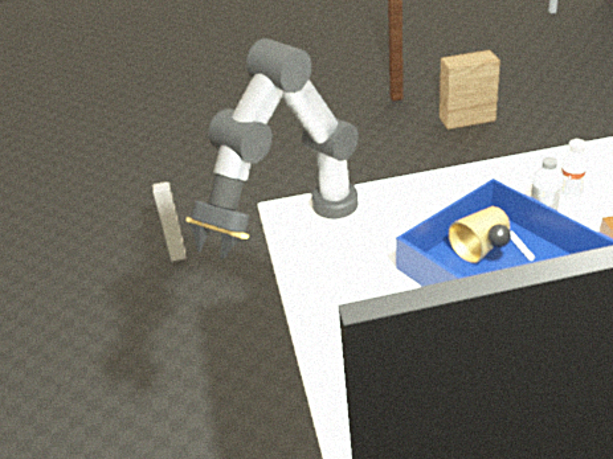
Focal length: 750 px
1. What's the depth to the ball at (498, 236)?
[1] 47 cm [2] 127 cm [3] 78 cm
2
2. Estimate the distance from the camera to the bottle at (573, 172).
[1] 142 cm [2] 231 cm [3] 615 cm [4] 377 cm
1
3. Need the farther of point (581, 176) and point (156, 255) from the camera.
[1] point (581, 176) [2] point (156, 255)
2
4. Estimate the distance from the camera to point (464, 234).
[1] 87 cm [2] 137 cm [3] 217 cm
2
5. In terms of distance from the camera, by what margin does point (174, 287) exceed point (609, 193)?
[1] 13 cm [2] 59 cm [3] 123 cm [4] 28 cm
3
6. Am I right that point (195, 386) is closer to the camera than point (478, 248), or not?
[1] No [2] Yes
1
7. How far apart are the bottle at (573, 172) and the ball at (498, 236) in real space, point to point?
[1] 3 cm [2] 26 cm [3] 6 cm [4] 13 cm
2
